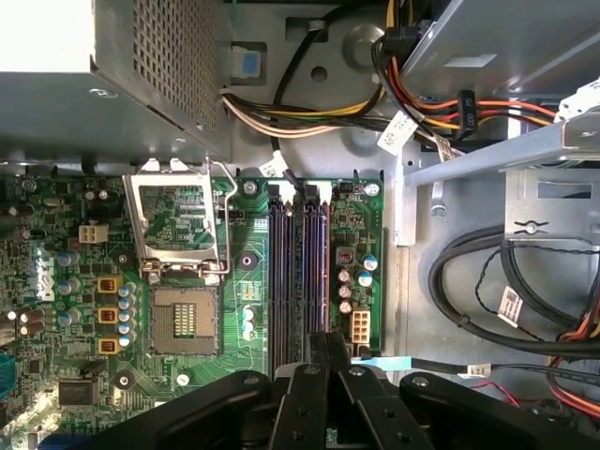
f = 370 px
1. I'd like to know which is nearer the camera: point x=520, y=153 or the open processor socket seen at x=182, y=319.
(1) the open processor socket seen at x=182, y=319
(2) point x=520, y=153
(2) point x=520, y=153
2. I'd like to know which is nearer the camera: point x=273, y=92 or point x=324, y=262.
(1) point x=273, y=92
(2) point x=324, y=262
(2) point x=324, y=262
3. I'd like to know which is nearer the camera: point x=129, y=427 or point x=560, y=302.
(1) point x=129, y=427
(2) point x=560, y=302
(1) point x=129, y=427
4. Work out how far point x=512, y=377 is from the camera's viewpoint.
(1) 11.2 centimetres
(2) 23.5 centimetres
(2) 23.5 centimetres
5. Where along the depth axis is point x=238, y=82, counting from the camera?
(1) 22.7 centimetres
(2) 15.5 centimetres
(1) 22.7 centimetres
